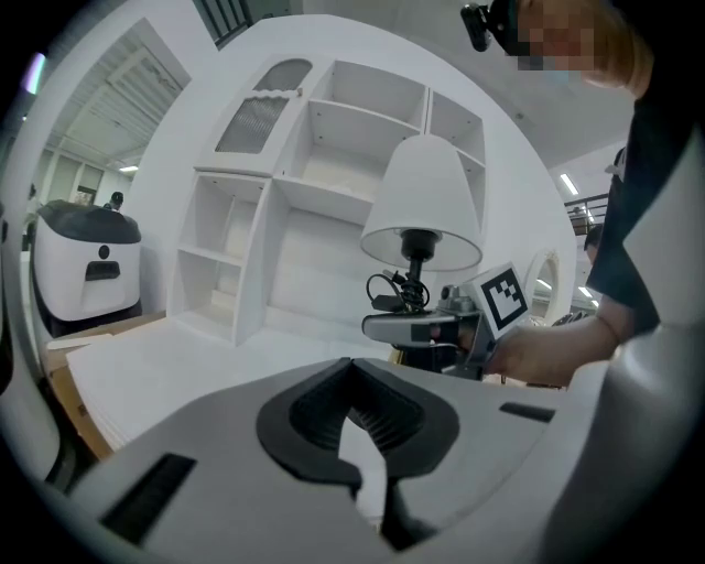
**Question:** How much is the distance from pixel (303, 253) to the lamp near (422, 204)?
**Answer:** 58.7 centimeters

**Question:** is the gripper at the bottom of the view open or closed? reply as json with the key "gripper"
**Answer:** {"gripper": "open"}

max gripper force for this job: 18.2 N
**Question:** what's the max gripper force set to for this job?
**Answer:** it's set to 18.2 N.

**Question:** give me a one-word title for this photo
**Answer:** workspace

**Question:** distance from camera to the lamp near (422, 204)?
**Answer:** 14.6 centimeters

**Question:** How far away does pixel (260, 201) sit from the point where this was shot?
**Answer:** 39.7 centimeters

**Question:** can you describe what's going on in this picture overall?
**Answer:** it's a fisheye view of a bright indoor space with a white desk and a white shelf unit on it, with mostly empty compartments. a person on the right, whose face is blurred out, is holding a gripper device with a black and white square marker, next to a table lamp with a white shade. more grey gripper hardware fills the bottom of the view, and there's a white and black machine off to the left.

